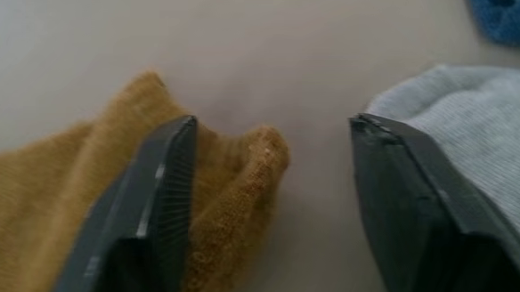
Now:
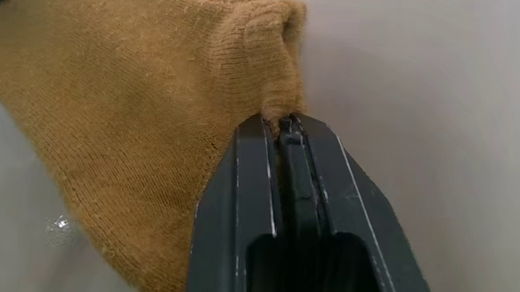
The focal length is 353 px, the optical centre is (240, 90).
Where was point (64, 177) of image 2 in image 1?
moved
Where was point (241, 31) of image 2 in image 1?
moved
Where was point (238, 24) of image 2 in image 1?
moved
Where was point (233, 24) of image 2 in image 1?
moved
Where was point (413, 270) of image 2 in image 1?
on the gripper
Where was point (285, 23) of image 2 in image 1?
moved
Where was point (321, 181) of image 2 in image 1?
on the gripper
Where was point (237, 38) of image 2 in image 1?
moved
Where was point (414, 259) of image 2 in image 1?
on the gripper
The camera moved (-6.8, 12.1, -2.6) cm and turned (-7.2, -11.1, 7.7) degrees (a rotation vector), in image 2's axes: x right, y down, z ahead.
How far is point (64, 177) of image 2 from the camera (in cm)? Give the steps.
In image 1: it moved, so can't triangulate
Estimated depth: about 9.7 cm
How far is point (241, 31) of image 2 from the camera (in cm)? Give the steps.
In image 1: it moved, so can't triangulate
Estimated depth: about 9.6 cm
